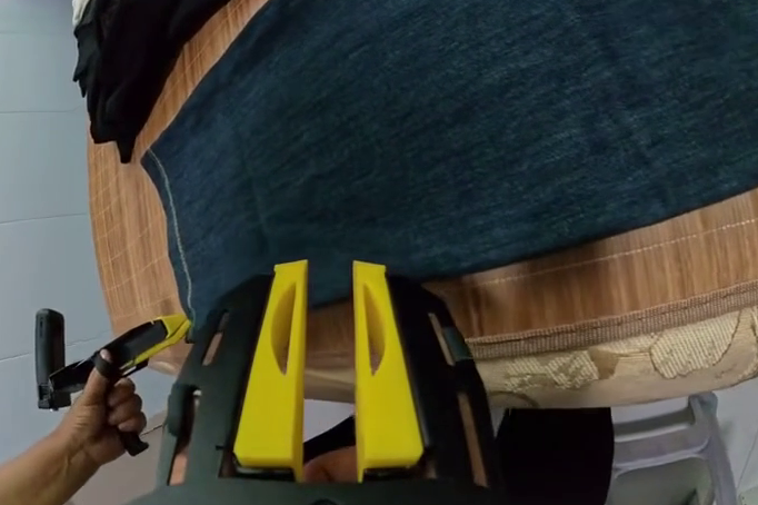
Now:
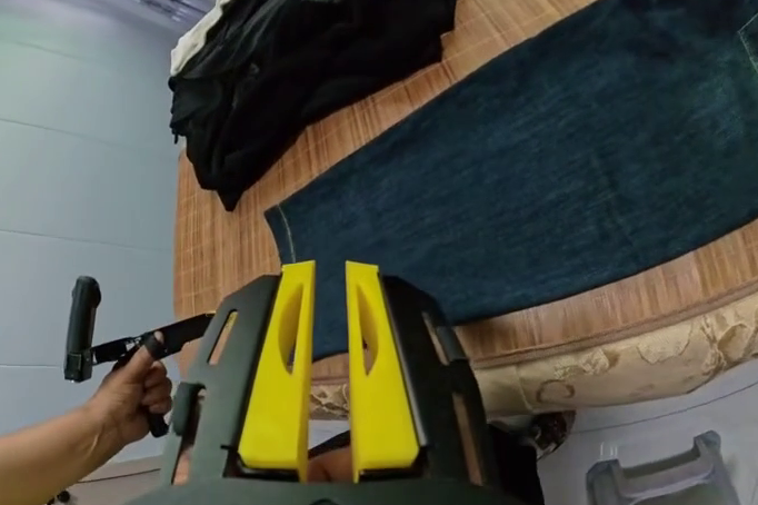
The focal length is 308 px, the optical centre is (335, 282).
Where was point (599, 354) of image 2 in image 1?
[580, 358]
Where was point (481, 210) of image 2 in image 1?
[377, 112]
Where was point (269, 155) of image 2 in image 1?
[147, 89]
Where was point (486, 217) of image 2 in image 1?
[384, 122]
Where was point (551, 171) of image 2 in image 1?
[493, 36]
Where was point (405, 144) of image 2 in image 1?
[272, 35]
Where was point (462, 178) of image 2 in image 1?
[348, 67]
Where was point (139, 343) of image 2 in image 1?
moved
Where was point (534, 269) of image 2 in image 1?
[466, 208]
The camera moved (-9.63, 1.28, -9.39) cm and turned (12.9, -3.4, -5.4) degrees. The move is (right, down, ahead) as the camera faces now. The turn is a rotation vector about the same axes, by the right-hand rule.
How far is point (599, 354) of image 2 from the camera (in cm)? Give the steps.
Same point in image 1: (580, 358)
Lens distortion: too large to triangulate
Depth by eye ≈ 19.0 cm
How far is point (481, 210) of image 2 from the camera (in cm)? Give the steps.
Same point in image 1: (377, 112)
Lens distortion: too large to triangulate
Depth by eye ≈ 26.4 cm
